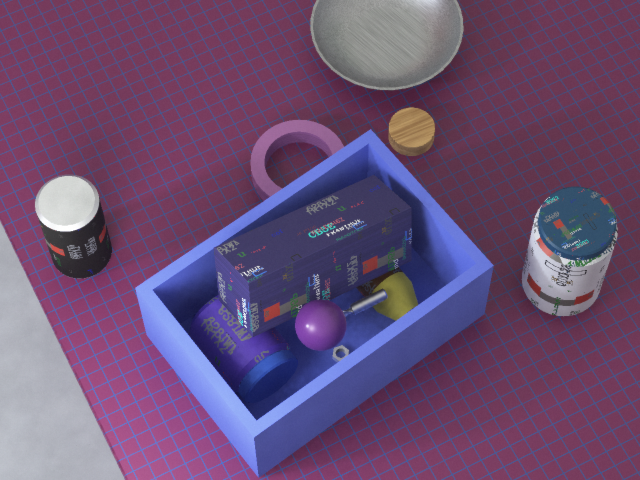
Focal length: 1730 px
nearer the camera? the bowl near (387, 39) or the ball near (320, 325)
The ball, by the look of it.

nearer the camera? the surface at (76, 407) or the surface at (306, 351)
The surface at (306, 351), by the look of it.

Measure the straight-line distance from the cylinder near (411, 131) to the jar near (242, 352).
It comes to 0.34 m.

Please tell me the depth of the jar near (242, 352) as seen from the camera.
About 1.75 m.

From the camera's point of view, which is nearer: the surface at (413, 372) or the surface at (67, 466)?
The surface at (413, 372) is nearer.

